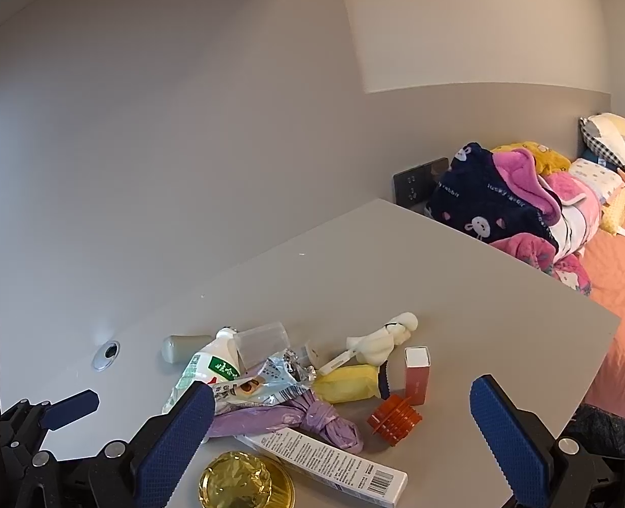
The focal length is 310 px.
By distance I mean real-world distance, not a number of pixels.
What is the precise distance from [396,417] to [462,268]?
0.803ft

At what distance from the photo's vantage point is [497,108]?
69.7 cm

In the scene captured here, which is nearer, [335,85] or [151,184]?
[151,184]

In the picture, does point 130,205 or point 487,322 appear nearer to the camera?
point 487,322

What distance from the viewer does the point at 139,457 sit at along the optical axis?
5.9cm

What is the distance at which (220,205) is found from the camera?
0.470 m

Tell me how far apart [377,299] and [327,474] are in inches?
8.92

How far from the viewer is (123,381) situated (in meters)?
0.351

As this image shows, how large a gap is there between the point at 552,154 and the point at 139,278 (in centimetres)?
104.9

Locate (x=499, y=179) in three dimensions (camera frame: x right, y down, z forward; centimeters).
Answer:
(35.2, -15.6, 50.9)

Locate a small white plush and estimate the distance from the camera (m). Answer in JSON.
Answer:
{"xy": [385, 341], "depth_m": 0.278}

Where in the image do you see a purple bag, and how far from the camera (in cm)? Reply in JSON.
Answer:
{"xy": [291, 417], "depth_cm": 23.6}

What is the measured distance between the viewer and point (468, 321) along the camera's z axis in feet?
1.002

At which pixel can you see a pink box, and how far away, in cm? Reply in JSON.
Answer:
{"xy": [416, 374], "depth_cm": 21.6}

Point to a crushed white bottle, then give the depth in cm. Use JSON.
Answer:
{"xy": [200, 364], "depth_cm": 29.5}

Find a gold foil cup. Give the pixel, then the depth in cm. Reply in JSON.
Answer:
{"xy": [245, 493], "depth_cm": 17.9}

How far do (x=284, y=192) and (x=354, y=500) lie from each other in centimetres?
44.8

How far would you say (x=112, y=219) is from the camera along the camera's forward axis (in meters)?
0.388

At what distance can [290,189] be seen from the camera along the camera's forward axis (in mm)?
517

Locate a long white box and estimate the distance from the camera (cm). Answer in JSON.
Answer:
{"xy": [337, 463], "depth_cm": 19.4}

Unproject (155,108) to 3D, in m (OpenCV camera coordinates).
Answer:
(-0.223, -0.210, 0.364)

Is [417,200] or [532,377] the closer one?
[532,377]

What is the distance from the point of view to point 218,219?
1.559ft
